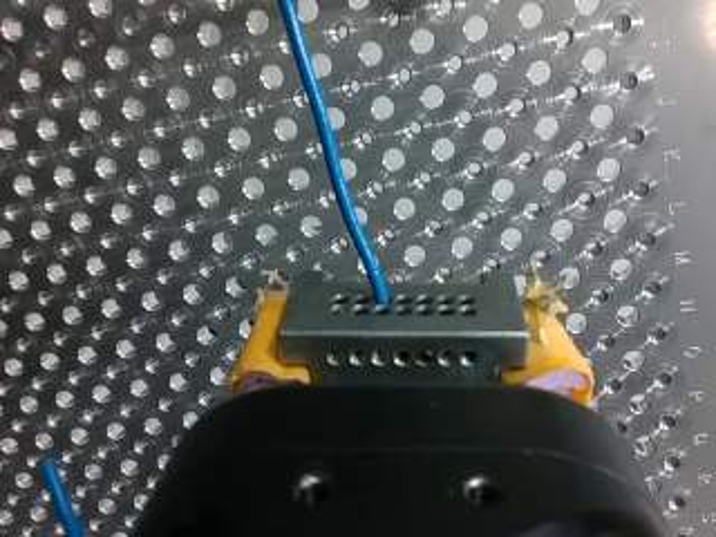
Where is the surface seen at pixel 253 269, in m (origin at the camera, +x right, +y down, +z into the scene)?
(-0.045, 0.001, 0.293)

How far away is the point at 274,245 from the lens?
288 mm

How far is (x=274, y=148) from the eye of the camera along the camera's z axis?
10.86 inches

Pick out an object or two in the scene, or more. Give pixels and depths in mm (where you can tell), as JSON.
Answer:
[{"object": "blue cable", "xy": [330, 168]}, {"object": "connector", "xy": [403, 321]}, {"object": "perforated worktop", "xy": [97, 168], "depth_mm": 293}]

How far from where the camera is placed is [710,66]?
23.5 cm

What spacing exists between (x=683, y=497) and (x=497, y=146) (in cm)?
17.5

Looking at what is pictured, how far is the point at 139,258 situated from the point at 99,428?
9.3cm

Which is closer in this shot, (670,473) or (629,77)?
(629,77)

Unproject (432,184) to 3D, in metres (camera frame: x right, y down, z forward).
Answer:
(0.030, -0.034, 0.267)

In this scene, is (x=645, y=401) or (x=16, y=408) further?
(x=16, y=408)

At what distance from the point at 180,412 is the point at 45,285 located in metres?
0.084

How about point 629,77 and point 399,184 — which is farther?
point 399,184

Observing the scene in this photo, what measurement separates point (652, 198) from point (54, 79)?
24.4 centimetres

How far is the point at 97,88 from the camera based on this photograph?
0.283 m

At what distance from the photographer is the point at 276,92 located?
269mm

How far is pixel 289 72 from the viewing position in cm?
26.5

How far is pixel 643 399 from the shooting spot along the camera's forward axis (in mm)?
277

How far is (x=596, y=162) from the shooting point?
0.829 ft
